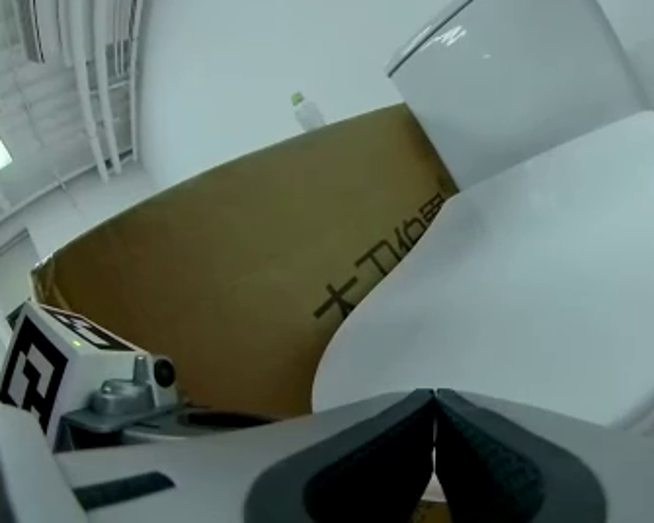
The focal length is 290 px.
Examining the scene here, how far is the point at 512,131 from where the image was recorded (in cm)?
36.2

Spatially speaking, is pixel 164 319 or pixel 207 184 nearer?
pixel 164 319

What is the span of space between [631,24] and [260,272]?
761 mm

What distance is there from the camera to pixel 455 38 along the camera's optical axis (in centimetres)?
35.1

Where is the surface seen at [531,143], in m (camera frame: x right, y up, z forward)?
(0.295, 0.182, 0.347)

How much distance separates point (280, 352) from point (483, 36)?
1.649ft

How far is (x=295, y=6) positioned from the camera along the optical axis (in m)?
0.822

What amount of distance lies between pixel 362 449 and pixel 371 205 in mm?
402

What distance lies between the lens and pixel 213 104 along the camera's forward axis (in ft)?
5.038

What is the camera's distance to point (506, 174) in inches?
14.17

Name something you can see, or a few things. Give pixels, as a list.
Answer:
- toilet lid (547, 266)

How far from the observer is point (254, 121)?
133.2cm

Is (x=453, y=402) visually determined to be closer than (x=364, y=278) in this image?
Yes

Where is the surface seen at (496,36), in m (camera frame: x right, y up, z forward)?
(0.215, 0.327, 0.304)

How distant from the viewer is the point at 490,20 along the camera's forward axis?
0.298m

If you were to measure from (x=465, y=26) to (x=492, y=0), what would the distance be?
5.6cm

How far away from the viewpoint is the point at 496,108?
0.362m
